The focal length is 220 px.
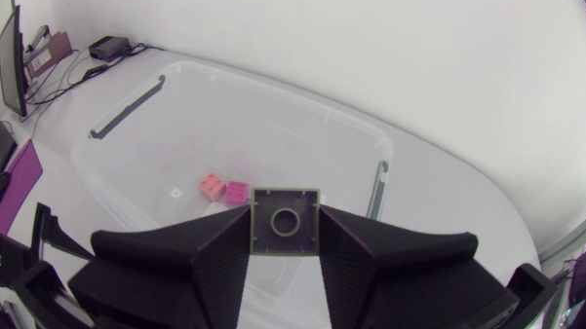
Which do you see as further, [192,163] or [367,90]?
[367,90]

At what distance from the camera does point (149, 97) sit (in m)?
0.221

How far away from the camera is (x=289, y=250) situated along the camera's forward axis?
0.302 ft

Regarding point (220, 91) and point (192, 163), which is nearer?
point (220, 91)

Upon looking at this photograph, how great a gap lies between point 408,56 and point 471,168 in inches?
13.50

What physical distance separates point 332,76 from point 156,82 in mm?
384

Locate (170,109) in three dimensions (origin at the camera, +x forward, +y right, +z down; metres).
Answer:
(0.256, -0.163, -0.071)

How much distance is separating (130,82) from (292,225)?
26.28 inches

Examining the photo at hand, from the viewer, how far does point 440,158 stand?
45.3 cm

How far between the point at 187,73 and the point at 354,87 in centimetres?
36.8

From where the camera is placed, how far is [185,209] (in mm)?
309

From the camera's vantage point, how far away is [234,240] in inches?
2.78

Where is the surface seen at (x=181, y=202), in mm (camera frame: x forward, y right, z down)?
(314, -173, 62)

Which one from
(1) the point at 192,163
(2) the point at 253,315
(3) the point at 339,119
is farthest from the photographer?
(1) the point at 192,163

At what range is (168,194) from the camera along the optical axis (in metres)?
0.318

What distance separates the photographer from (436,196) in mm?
385

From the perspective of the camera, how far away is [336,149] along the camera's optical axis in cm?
23.9

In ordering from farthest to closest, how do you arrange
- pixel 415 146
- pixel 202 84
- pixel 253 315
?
pixel 415 146, pixel 202 84, pixel 253 315

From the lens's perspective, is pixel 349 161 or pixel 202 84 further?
pixel 202 84

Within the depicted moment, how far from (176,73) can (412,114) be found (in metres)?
0.487

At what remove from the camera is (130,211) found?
0.935ft

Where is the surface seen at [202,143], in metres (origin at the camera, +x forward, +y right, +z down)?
(0.379, -0.165, -0.037)

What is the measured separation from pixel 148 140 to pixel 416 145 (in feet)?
1.934
